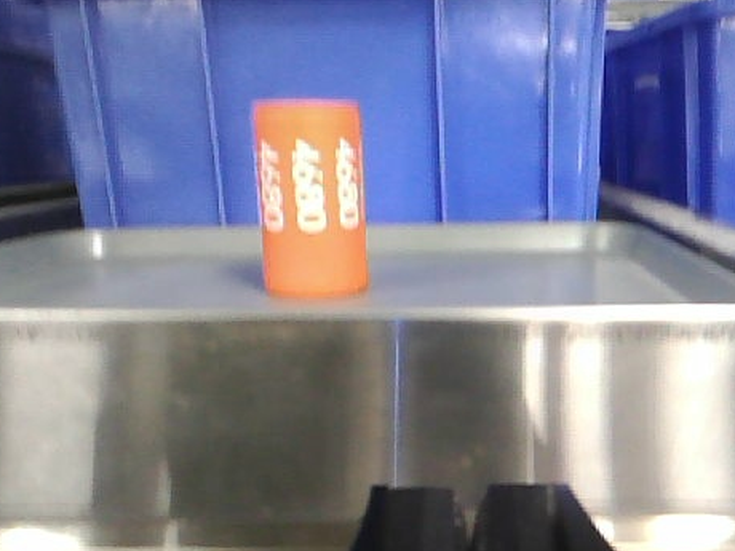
the orange capacitor left/right of gripper: Left
sideways alignment to the blue plastic bin at 470,66: Right by 9 mm
forward distance from the jaw tips along the approach axis to the orange capacitor: 230 mm
the blue plastic bin at 470,66 vertical alignment error from the gripper axis, hand camera: Up by 44 mm
wrist image vertical delta from the tool axis to the orange capacitor: Up by 25 mm
